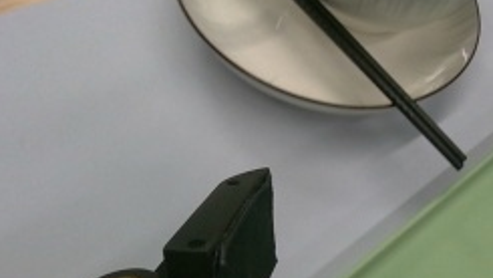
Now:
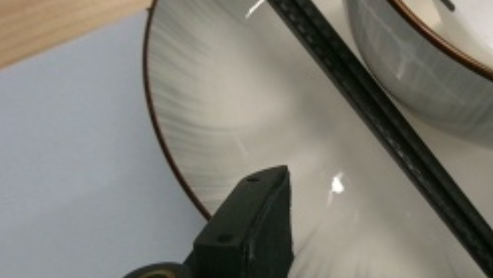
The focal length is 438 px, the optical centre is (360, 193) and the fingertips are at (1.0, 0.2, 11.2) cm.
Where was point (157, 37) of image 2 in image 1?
out of view
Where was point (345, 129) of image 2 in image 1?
[292, 27]
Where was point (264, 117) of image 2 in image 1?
[241, 21]
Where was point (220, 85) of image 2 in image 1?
[211, 3]
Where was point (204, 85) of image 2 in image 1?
[199, 4]
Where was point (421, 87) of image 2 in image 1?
out of view
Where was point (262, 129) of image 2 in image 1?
[238, 28]
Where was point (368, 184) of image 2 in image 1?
[310, 62]
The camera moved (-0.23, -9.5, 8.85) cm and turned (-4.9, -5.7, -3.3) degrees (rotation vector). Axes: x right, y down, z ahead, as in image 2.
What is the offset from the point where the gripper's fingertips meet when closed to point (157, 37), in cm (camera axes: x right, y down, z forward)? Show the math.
Match in image 1: out of view, so can't triangulate
Depth by eye ≈ 13.7 cm
Right of the camera = (x − centre x) × depth / focal length = (157 − 360) × 13.7 / 438 = -6.3 cm
Down from the camera = (y − centre y) × depth / focal length = (37 − 193) × 13.7 / 438 = -4.9 cm
Offset = (right, down, depth) − fingertips = (-6.3, -4.9, 13.7) − (1.0, 0.2, 11.2) = (-7.3, -5.1, 2.5) cm
Is that point where the fingertips would close? no
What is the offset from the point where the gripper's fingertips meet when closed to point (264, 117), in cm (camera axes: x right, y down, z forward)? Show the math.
Match in image 1: (241, 21)
Lens distortion: small
Corrected for the turn = (241, 21) rotated by (4.9, 5.7, 3.3) degrees = (294, -25)
Disparity in y = -25 − 117 = -142 px
Pixels from centre = -25 − 193 = -218 px
Depth = (focal length × move down − pixels from centre × move ahead) / disparity = (438 × (-9.5) − (-218) × 8.85) / (-142) = (-4161 − (-1929.3)) / (-142) = -2231.7 / (-142) = 15.7 cm
Right of the camera = (x − centre x) × depth / focal length = (264 − 360) × 15.7 / 438 = -3.4 cm
Down from the camera = (y − centre y) × depth / focal length = (117 − 193) × 15.7 / 438 = -2.7 cm
Offset = (right, down, depth) − fingertips = (-3.4, -2.7, 15.7) − (1.0, 0.2, 11.2) = (-4.4, -2.9, 4.5) cm
Is that point where the fingertips would close? no
